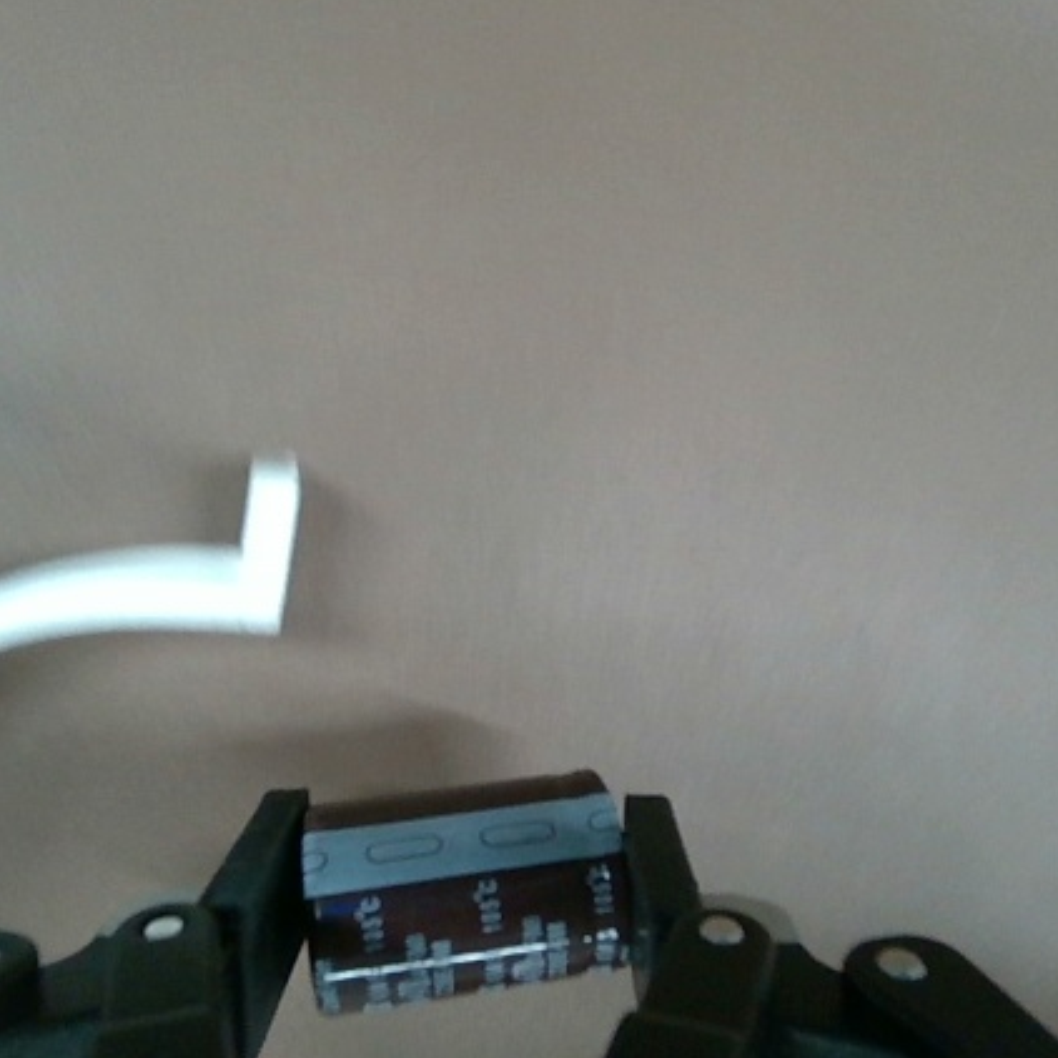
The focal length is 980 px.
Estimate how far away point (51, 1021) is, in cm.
10.5
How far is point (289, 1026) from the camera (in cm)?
17.5
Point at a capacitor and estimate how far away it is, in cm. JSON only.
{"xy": [472, 888], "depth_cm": 14.0}
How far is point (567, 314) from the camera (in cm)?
18.9
